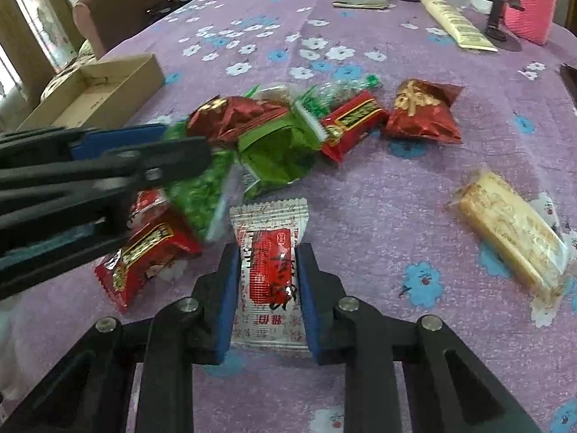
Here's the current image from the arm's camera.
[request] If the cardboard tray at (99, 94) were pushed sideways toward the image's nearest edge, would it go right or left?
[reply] left
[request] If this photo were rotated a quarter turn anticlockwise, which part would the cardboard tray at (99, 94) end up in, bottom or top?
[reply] bottom
